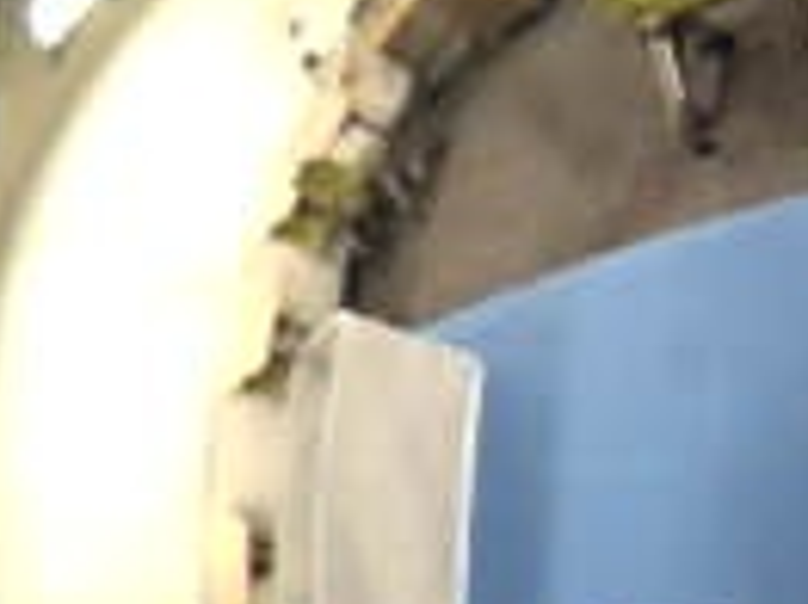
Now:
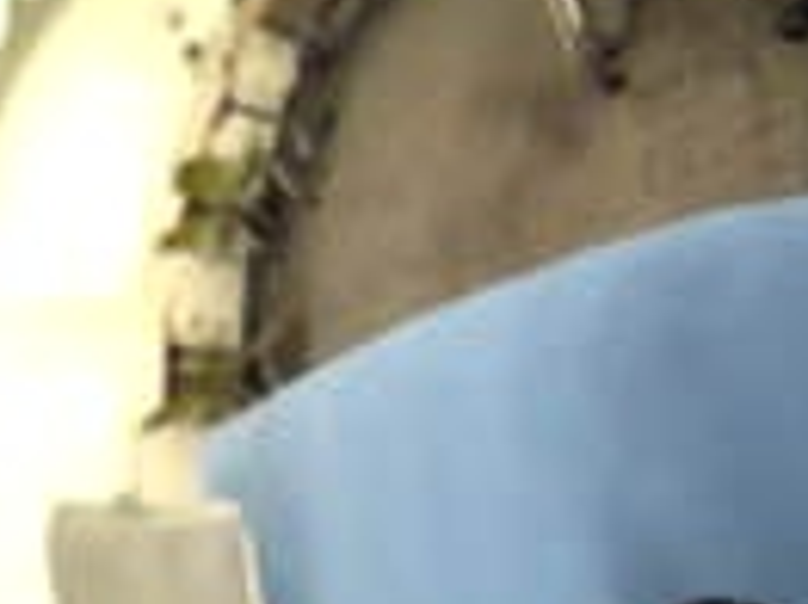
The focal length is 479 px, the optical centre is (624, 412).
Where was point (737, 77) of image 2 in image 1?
[803, 149]
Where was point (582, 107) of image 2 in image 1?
[678, 166]
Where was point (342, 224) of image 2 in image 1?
[448, 240]
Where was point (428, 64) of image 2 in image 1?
[541, 113]
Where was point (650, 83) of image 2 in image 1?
[734, 151]
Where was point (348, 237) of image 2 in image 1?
[454, 251]
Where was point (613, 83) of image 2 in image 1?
[703, 148]
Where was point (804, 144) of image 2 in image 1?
out of view
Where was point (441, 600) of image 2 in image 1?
[643, 325]
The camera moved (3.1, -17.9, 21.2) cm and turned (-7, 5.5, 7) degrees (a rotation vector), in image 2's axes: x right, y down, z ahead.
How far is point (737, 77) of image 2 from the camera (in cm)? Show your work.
Same point in image 1: (803, 149)
Lens distortion: too large to triangulate
Depth ≈ 85.6 cm
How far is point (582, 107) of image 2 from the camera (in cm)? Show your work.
Same point in image 1: (678, 166)
Lens distortion: too large to triangulate
Depth ≈ 108.9 cm
